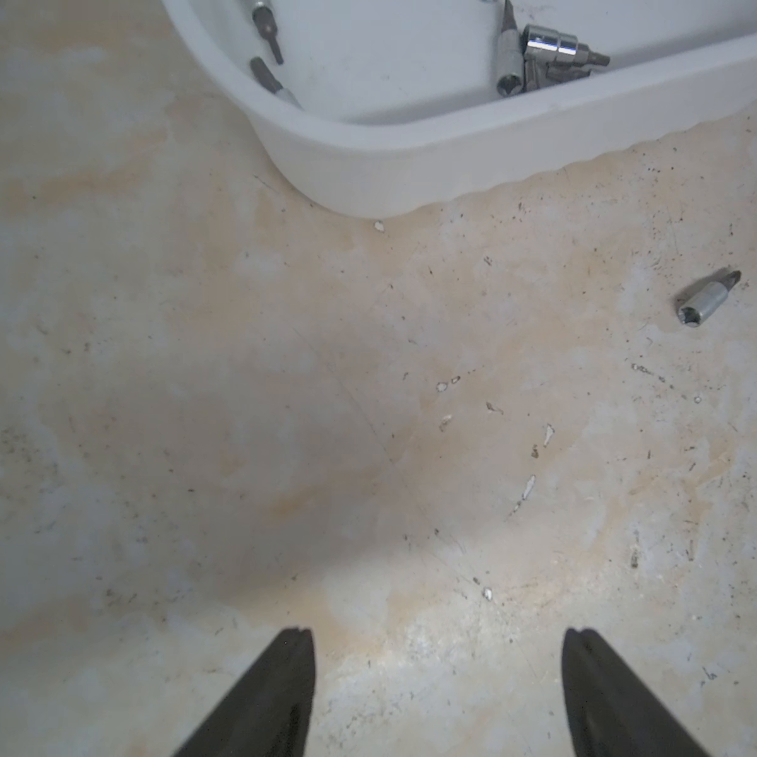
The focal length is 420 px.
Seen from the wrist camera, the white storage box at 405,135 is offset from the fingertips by 0.4 centimetres left.
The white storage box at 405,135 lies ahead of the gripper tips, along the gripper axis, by 5.3 centimetres.
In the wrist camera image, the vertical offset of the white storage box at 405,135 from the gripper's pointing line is 9.4 centimetres up.
